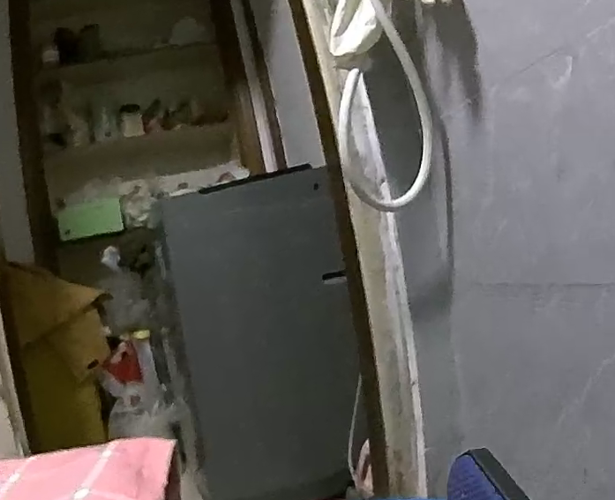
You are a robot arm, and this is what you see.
### Depth of the spot at pixel (219, 145) from the viewer, in m? Reply in plain English.
Looks like 2.22 m.

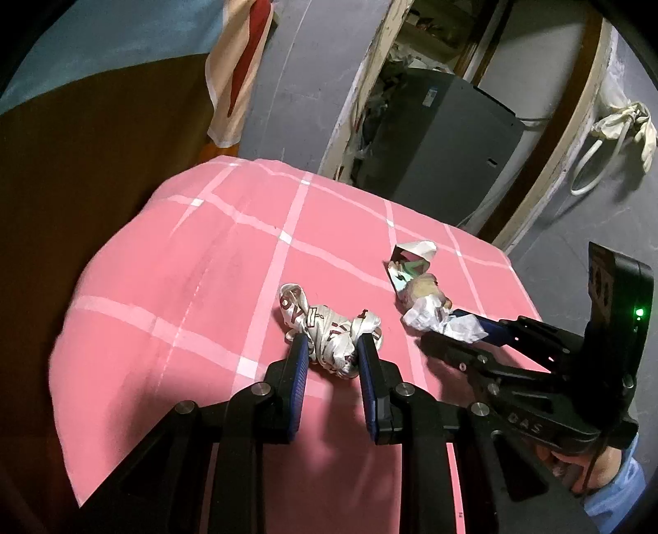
### Depth of the spot at pixel (126, 285) from the viewer, in m? Reply in plain English.
Looks like 0.10 m.

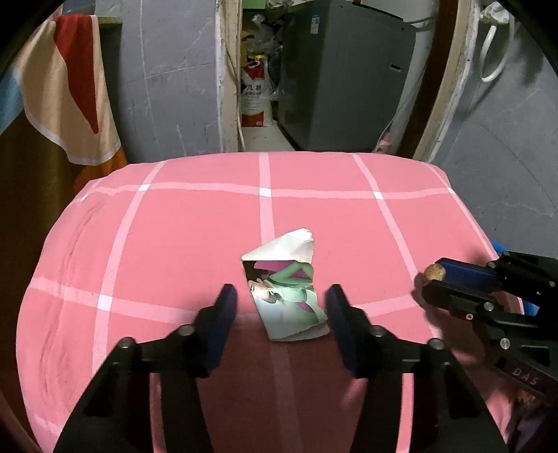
### Depth of the spot at pixel (362, 240) from the viewer, in m? Reply in plain English.
Looks like 0.15 m.

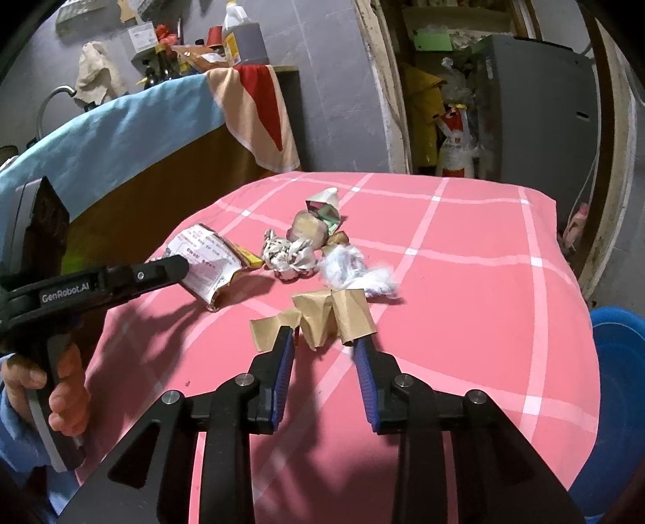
### Depth of the spot at pixel (475, 171) from the viewer, in m? Reply in plain English.
Looks like 1.21 m.

